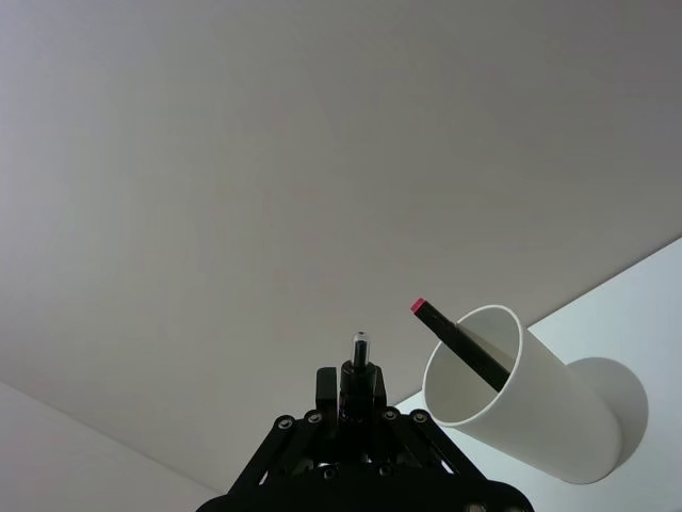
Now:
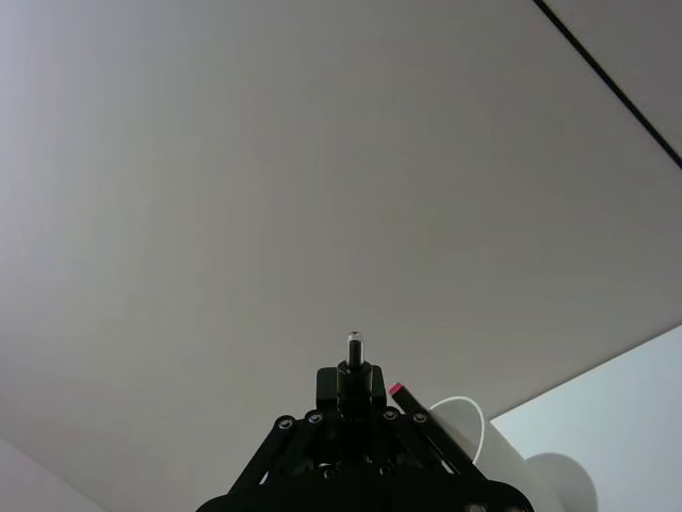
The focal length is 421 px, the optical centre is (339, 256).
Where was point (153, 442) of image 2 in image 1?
[179, 387]
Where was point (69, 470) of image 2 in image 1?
[106, 421]
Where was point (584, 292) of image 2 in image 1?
[630, 177]
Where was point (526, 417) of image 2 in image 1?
[565, 325]
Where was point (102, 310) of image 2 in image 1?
[102, 260]
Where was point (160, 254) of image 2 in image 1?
[149, 190]
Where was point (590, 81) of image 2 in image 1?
out of view
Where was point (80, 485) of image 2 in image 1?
[119, 433]
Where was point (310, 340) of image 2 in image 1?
[323, 267]
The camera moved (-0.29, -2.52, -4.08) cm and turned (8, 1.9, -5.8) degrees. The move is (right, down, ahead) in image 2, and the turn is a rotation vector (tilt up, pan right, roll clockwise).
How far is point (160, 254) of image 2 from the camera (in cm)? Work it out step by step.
Same point in image 1: (149, 190)
Lens distortion: small
Corrected for the turn = (149, 190) rotated by (-8, -1.9, 5.8) degrees = (140, 229)
Disparity in y = 229 - 254 = -25 px
Pixels from centre = 229 - 256 = -27 px
Depth = (focal length × move down - pixels from centre × move ahead) / disparity = (421 × (-2.52) - (-27) × (-4.08)) / (-25) = (-1060.92 - 110.16) / (-25) = -1171.08 / (-25) = 46.8 cm
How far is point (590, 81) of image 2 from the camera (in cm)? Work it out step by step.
Same point in image 1: out of view, so can't triangulate
Estimated depth ≈ 29.3 cm
